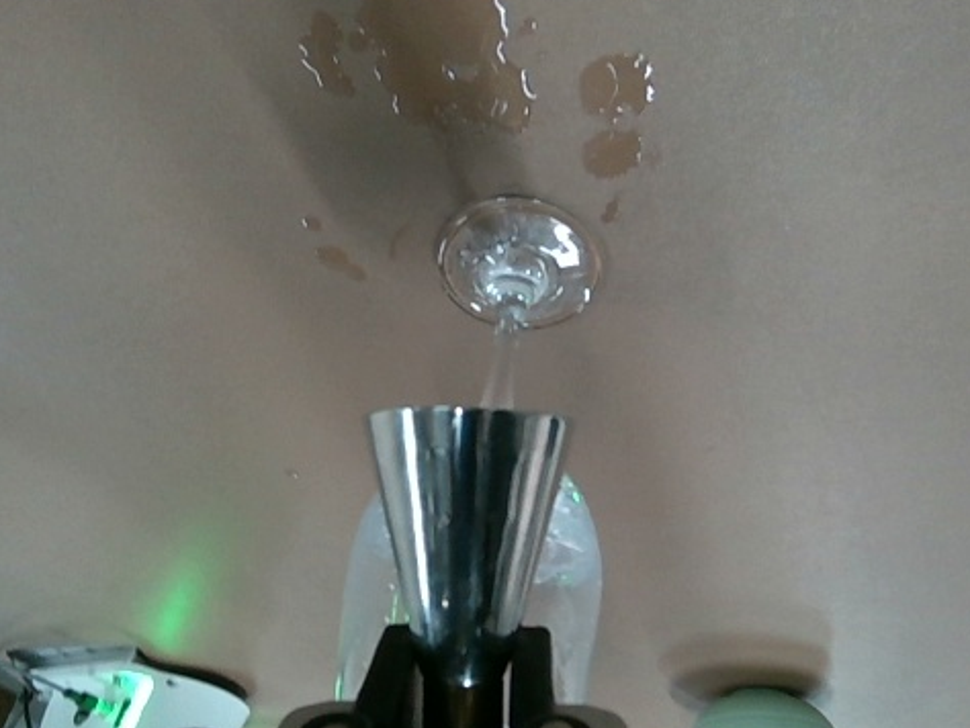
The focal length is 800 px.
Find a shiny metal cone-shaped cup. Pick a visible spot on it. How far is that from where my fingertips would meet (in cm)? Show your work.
Where the fingertips would meet: pixel (464, 703), depth ~ 16.4 cm
Shiny metal cone-shaped cup: pixel (469, 475), depth ~ 13.6 cm
Ahead = object depth - fingertip depth = 13.6 - 16.4 = -2.8 cm
Right of the fingertips ~ 0.3 cm
Down from the fingertips ~ -5.0 cm
Total distance = sqrt(ahead**2 + right**2 + down**2) = sqrt((-2.8)**2 + 0.3**2 + (-5.0)**2) = 5.7 cm
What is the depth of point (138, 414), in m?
0.441
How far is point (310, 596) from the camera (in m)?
0.610
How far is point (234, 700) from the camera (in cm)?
79.1
